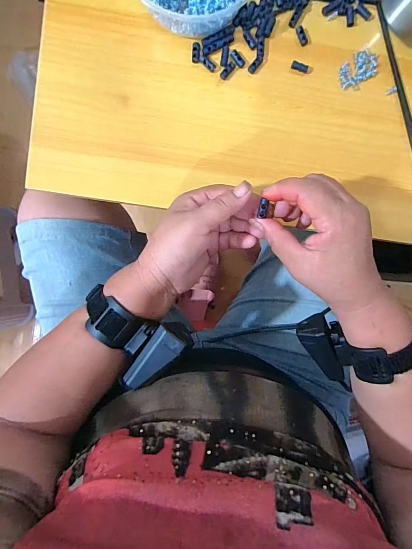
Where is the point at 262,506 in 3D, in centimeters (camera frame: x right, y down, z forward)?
(3.5, 14.6, 20.0)

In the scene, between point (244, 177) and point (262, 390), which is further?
point (244, 177)

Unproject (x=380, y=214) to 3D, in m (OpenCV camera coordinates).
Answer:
(0.204, -0.070, 0.368)

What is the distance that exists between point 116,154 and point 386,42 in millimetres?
319

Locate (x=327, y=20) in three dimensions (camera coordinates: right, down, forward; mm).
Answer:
(132, -275, 340)

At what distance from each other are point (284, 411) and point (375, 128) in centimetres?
31.8

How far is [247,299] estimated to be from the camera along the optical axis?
1.547 ft

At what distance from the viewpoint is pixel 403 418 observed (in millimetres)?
270

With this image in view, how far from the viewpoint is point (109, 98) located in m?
0.343

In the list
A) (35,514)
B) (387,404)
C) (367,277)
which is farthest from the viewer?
(387,404)

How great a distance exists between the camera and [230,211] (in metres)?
0.259

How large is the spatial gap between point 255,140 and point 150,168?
119mm

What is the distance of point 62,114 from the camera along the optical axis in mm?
336

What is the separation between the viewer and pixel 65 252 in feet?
1.221

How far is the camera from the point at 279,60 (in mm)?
341

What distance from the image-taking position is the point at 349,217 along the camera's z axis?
232mm

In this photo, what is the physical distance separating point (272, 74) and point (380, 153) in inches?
5.90

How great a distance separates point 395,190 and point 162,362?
12.54 inches

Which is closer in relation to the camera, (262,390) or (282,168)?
(262,390)

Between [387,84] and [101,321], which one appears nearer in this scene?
[101,321]

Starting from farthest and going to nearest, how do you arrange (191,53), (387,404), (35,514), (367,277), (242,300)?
(242,300) → (191,53) → (387,404) → (367,277) → (35,514)

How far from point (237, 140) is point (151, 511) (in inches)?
13.20

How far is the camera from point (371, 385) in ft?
0.948
